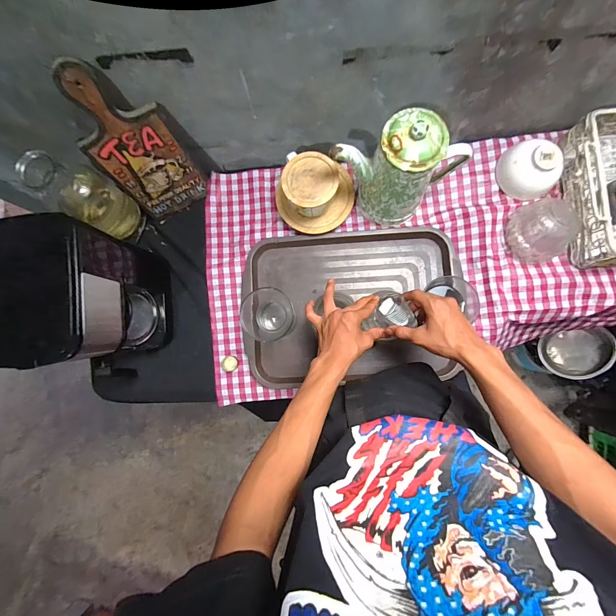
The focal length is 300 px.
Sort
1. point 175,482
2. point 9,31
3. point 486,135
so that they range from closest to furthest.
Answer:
point 9,31
point 486,135
point 175,482

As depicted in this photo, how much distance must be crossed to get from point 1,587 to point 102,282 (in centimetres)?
154.9

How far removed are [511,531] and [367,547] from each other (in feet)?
0.43

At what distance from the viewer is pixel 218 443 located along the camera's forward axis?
4.167ft

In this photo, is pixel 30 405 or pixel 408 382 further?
pixel 30 405

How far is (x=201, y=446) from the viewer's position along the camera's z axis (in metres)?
1.26

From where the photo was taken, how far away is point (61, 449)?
49.72 inches

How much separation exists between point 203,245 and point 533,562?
66.4 cm

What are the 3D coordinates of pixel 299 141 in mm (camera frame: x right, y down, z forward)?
(-17, -324, 591)

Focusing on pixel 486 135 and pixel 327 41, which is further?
pixel 486 135

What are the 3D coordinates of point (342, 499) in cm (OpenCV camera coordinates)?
(3.4, 18.5, 29.3)

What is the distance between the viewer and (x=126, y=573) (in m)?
1.17

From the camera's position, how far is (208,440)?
1265 mm

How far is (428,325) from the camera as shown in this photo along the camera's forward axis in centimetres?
42.9

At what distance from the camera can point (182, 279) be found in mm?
638

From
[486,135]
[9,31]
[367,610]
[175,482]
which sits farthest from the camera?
[175,482]

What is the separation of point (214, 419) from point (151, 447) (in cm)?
27.6

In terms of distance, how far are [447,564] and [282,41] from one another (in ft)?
1.89

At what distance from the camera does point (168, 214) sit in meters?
0.64

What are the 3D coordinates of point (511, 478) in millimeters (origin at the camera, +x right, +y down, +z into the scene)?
(203, 171, 304)

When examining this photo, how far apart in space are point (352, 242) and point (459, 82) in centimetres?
29.9

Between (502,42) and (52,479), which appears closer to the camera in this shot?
(502,42)

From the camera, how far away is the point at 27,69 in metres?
0.41
